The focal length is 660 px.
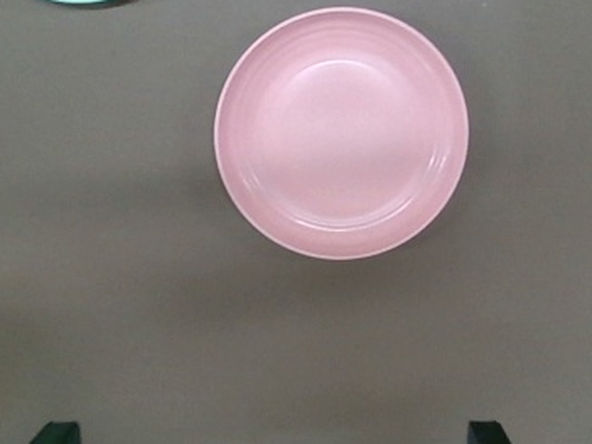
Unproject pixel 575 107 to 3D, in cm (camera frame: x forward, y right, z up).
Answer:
(52.1, 22.9, 9.4)

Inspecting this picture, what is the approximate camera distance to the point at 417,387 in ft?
1.934

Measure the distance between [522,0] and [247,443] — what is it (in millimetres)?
448

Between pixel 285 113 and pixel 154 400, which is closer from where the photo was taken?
pixel 285 113

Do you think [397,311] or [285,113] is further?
[397,311]

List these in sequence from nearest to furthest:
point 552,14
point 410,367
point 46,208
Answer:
point 552,14
point 46,208
point 410,367

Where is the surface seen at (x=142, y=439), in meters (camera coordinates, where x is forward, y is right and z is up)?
(0.607, -0.139, -0.197)

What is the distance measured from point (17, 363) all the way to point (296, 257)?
0.264 meters

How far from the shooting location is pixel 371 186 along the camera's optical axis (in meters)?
0.538

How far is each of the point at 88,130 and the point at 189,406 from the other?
25.8 centimetres

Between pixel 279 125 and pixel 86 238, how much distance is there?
0.188 metres

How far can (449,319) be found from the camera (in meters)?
0.572

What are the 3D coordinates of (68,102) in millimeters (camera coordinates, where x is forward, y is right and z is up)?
(524, -182, 96)

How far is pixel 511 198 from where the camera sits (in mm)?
543

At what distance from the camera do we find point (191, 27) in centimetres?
50.8

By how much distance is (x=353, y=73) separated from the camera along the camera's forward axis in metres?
0.512

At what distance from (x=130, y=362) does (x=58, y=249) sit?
11.8 centimetres

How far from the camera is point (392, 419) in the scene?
0.599m

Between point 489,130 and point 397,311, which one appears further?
point 397,311

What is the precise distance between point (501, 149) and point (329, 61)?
0.523ft

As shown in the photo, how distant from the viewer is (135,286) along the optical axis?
566mm

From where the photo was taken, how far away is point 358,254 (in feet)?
1.756

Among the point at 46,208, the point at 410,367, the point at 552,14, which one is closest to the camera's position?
the point at 552,14
